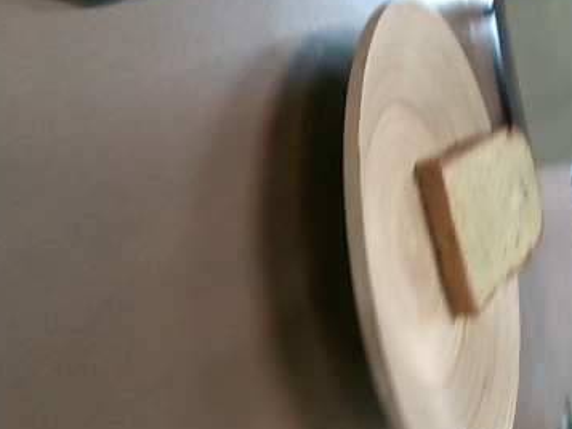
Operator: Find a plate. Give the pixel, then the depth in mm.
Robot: (x=394, y=244), 375 mm
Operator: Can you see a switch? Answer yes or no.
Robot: No.
